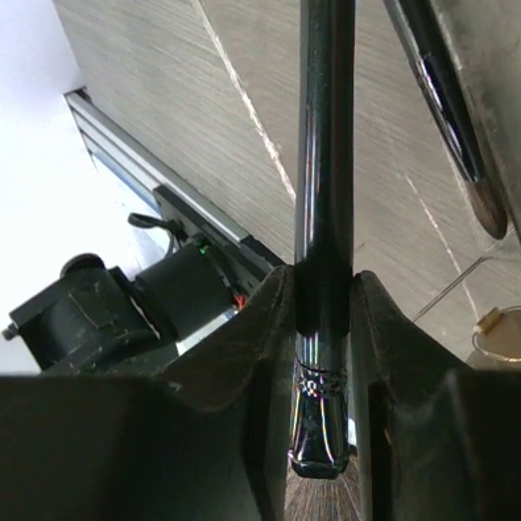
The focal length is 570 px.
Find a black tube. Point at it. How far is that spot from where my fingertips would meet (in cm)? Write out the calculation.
Where the fingertips would meet: pixel (321, 280), depth ≈ 14.9 cm
Black tube: pixel (322, 249), depth ≈ 12.9 cm
Ahead = object depth − fingertip depth = 12.9 − 14.9 = -2.0 cm
Right of the fingertips ≈ 0.1 cm
Down from the fingertips ≈ -0.9 cm
Total distance = √(ahead² + right² + down²) = √((-2.0)² + 0.1² + (-0.9)²) = 2.2 cm
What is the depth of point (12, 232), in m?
0.65
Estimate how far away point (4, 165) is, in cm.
61.3
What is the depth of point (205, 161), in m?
0.40
